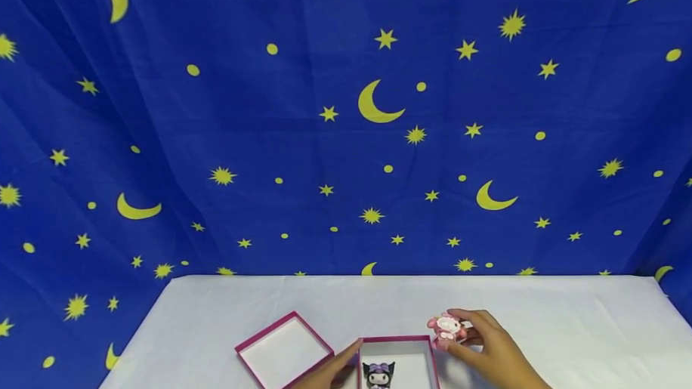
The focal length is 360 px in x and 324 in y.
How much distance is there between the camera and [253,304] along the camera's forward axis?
0.710m

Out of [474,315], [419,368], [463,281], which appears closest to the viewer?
[474,315]

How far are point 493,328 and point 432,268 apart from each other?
0.837ft

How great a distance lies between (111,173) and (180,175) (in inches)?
4.12

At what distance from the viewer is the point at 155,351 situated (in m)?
0.631

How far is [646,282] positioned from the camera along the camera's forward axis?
0.674 m

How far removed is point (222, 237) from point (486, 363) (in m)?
0.516

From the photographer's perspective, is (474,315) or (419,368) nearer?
(474,315)

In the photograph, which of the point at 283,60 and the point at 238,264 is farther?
the point at 238,264

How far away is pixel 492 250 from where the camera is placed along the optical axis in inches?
26.91

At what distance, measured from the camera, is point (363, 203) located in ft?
2.148

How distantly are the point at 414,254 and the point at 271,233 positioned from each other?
28.8cm

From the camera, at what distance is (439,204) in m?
0.639

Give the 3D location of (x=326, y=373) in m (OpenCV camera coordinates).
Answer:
(-0.027, 0.283, 0.490)

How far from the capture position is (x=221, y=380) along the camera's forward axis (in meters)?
0.567

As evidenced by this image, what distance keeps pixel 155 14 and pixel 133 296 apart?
0.520 metres

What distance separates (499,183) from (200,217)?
53.2cm

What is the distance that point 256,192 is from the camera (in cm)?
63.6

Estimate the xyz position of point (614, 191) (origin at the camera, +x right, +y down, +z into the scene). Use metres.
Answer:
(0.457, -0.006, 0.586)

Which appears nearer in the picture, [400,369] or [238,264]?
[400,369]

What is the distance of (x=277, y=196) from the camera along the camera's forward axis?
646 millimetres

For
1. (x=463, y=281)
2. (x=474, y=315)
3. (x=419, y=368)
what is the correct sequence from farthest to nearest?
1. (x=463, y=281)
2. (x=419, y=368)
3. (x=474, y=315)

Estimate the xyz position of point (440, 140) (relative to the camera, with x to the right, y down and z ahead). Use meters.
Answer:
(0.149, -0.095, 0.567)
